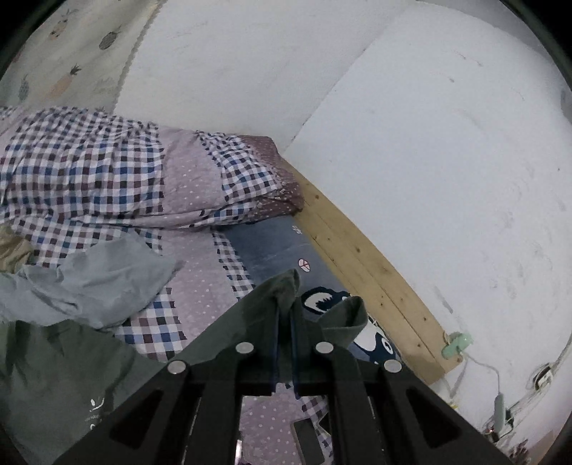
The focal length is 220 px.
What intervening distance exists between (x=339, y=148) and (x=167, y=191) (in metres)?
0.914

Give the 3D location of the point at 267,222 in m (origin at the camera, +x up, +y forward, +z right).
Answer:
(0.118, 1.003, -0.062)

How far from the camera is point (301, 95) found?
3.564ft

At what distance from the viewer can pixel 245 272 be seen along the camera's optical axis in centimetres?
88.8

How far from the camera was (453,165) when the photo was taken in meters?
0.701

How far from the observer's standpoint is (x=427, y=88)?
2.425 feet

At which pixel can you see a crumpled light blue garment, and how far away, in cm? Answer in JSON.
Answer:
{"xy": [97, 286], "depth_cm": 38.7}

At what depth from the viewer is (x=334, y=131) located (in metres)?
1.126

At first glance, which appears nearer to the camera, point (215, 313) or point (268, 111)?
point (215, 313)

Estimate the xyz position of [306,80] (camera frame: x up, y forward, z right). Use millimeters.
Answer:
(985, 1015, 145)

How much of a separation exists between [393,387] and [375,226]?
990 mm

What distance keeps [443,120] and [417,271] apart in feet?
2.462

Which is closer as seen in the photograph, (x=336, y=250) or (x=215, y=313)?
(x=215, y=313)

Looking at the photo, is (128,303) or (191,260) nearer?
(128,303)

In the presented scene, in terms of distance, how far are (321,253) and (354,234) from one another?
0.189 metres

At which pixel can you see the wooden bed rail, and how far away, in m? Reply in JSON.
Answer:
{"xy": [358, 258], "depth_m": 0.928}

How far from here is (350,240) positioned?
96.4cm

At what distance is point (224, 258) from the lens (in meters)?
0.875

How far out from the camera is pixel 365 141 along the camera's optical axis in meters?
1.001

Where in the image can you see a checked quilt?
[82,168]
